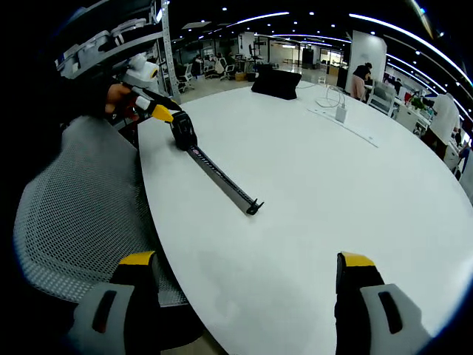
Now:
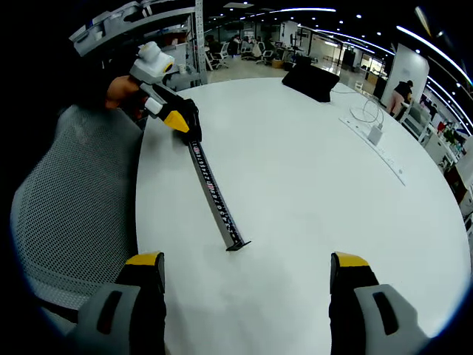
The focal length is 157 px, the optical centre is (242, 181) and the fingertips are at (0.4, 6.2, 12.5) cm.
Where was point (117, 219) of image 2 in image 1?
[127, 218]
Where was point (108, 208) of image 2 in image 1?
[117, 209]
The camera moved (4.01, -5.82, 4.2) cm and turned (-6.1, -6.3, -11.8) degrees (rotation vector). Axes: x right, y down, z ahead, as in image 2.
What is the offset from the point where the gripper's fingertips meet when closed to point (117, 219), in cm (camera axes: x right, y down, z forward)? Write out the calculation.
Same point in image 1: (127, 218)
Lens distortion: too large to triangulate
Depth by eye ≈ 19.6 cm
Right of the camera ≈ -20.8 cm
Down from the camera ≈ 6.2 cm
From the fingertips = (right, down, depth) − fingertips = (-20.8, 6.2, 19.6) − (0.4, 6.2, 12.5) = (-21.2, 0.0, 7.1) cm
Is that point where the fingertips would close? no
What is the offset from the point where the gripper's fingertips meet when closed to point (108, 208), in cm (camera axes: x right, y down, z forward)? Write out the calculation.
Same point in image 1: (117, 209)
Lens distortion: too large to triangulate
Depth by eye ≈ 18.4 cm
Right of the camera ≈ -21.9 cm
Down from the camera ≈ 4.4 cm
From the fingertips = (right, down, depth) − fingertips = (-21.9, 4.4, 18.4) − (0.4, 6.2, 12.5) = (-22.3, -1.8, 5.9) cm
Is that point where the fingertips would close? no
